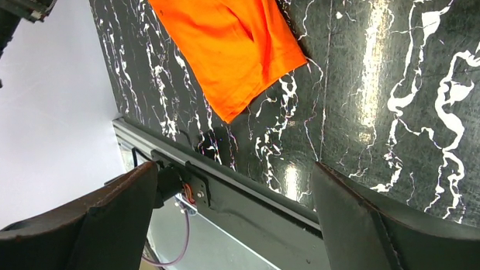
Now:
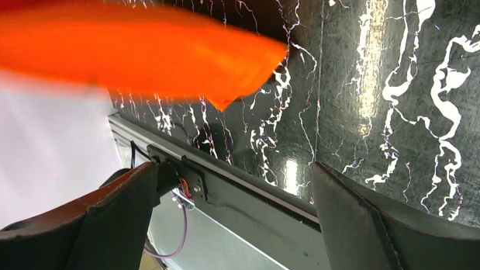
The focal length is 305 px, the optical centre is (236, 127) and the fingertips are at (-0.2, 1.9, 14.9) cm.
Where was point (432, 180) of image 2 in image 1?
[435, 190]
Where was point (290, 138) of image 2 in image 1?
[295, 146]
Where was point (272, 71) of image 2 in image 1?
[279, 80]
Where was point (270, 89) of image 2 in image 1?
[276, 98]
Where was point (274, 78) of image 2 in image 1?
[280, 87]
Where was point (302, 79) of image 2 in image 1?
[308, 89]
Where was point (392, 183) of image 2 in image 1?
[396, 192]
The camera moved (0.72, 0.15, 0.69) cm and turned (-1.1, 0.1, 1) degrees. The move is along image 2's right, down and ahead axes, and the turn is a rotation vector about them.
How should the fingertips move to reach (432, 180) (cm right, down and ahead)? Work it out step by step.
Same point in image 1: (435, 190)
Lens distortion: small
Without the rotation = (435, 190) rotated by (1.1, -0.1, -1) degrees = (435, 180)
Parallax in x = 435 − 432 = 3 px, too small to triangulate
Depth ≈ 28.6 cm
Right of the camera ≈ 18.6 cm
Down from the camera ≈ 5.1 cm
Offset = (right, down, depth) − fingertips = (18.6, 5.1, 28.6) − (-0.2, 1.9, 14.9) = (18.8, 3.2, 13.7) cm
Between the fingers? no
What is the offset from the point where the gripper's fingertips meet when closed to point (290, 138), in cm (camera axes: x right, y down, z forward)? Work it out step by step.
Same point in image 1: (295, 146)
Lens distortion: small
Without the rotation = (295, 146) rotated by (1.1, -0.1, -1) degrees = (295, 139)
Parallax in x = 295 − 290 = 5 px, too small to triangulate
Depth ≈ 39.4 cm
Right of the camera = (x − centre x) × depth ÷ focal length = (290 − 236) × 39.4 ÷ 305 = 7.0 cm
Down from the camera = (y − centre y) × depth ÷ focal length = (138 − 127) × 39.4 ÷ 305 = 1.4 cm
Offset = (right, down, depth) − fingertips = (7.0, 1.4, 39.4) − (-0.2, 1.9, 14.9) = (7.2, -0.5, 24.5) cm
Between the fingers? no
